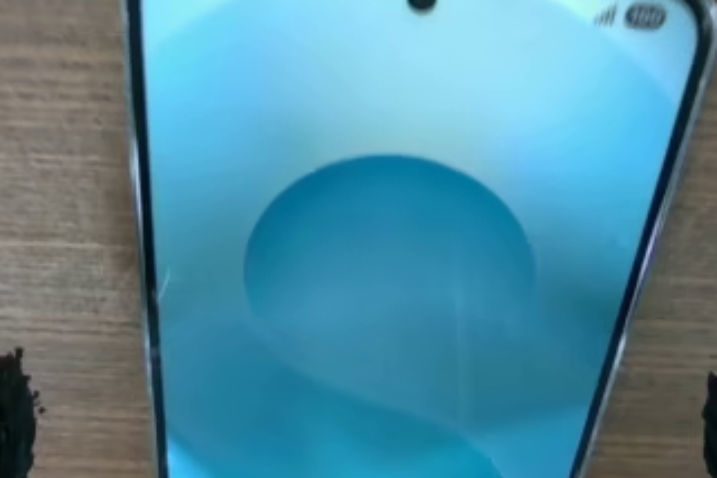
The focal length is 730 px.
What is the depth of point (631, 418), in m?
0.125
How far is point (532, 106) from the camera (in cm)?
9.6
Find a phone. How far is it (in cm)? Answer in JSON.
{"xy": [416, 108], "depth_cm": 9.7}
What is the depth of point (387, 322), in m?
0.112
